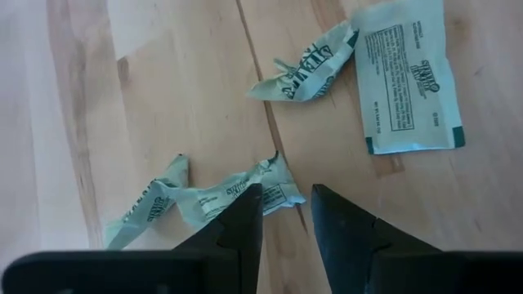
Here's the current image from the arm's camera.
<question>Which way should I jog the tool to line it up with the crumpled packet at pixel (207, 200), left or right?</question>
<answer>Left</answer>
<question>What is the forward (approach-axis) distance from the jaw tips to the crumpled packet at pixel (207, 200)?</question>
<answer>0.3 inches</answer>
